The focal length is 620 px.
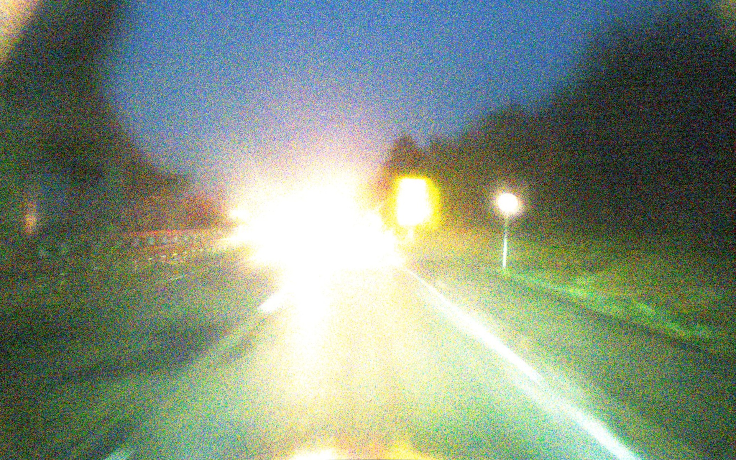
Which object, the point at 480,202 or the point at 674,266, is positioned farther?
the point at 480,202

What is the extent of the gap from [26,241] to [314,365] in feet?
23.3

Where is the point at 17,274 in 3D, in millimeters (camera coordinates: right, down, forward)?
(-5999, 775, 10398)

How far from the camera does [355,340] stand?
27.2ft

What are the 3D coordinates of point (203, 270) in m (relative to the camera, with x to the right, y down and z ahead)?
(-5.71, 1.41, 20.73)

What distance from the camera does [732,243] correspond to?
13.4 m

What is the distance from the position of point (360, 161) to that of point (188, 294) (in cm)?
4311

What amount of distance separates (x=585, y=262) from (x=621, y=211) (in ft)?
9.43

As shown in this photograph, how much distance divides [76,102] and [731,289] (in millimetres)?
20339

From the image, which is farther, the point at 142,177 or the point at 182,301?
the point at 142,177

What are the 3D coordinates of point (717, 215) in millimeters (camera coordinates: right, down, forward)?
(8772, -262, 15827)

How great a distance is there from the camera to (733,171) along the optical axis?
1543 centimetres

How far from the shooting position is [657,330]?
9.33 m

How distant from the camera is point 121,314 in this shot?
10485 millimetres

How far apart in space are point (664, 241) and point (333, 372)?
12930 mm

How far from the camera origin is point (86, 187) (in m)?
45.6

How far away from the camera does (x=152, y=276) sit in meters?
16.4

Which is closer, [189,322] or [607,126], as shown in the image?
[189,322]

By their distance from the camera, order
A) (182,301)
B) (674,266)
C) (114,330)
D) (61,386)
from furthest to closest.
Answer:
(674,266)
(182,301)
(114,330)
(61,386)

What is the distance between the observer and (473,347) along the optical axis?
7880 mm

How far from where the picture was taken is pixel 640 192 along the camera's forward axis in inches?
836

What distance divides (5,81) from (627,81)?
17.9 m

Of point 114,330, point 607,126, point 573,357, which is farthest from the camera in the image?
point 607,126
